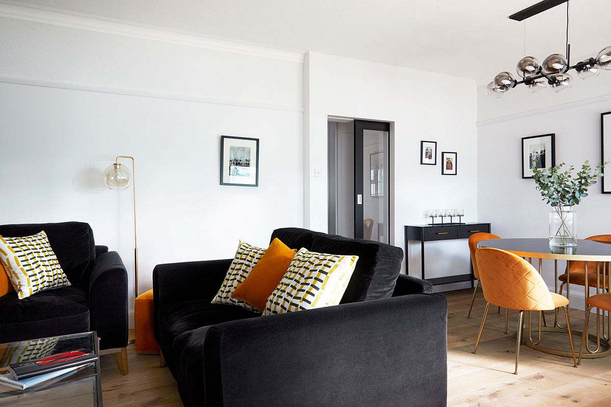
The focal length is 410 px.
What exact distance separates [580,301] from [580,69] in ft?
8.53

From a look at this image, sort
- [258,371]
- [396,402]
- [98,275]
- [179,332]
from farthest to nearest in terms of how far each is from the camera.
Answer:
1. [98,275]
2. [179,332]
3. [396,402]
4. [258,371]

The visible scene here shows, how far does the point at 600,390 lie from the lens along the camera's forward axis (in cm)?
244

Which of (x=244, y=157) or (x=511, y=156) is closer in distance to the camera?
(x=244, y=157)

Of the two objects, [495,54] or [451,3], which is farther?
[495,54]

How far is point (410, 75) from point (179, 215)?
127 inches

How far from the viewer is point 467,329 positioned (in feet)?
11.9

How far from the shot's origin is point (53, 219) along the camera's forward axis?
355 cm

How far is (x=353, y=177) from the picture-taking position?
499cm

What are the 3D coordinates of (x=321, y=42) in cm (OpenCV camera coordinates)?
(16, -164, 420)

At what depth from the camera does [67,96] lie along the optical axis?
359cm

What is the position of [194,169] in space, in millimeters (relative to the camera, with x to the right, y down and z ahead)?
(-1092, -332, 4047)

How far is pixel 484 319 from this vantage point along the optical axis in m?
3.09

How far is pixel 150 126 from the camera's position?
388cm

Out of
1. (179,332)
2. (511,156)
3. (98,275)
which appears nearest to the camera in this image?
(179,332)

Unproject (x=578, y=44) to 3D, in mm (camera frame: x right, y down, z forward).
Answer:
(2764, -1610, 4172)

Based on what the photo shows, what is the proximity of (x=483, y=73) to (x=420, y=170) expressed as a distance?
1464 millimetres

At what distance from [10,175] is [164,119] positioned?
1337mm

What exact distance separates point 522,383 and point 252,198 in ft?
9.31

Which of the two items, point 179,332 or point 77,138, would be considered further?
point 77,138

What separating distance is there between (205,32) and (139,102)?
0.92 metres

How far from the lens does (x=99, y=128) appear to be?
3.69m

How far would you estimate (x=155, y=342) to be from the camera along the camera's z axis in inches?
122
